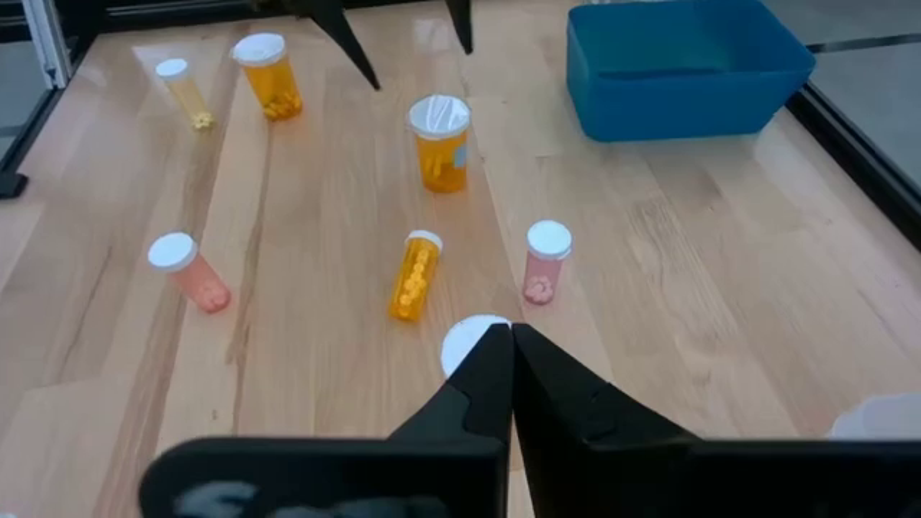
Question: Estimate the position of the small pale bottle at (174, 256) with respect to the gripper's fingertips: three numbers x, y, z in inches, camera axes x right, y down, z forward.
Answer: (-7.2, -0.8, 6.7)

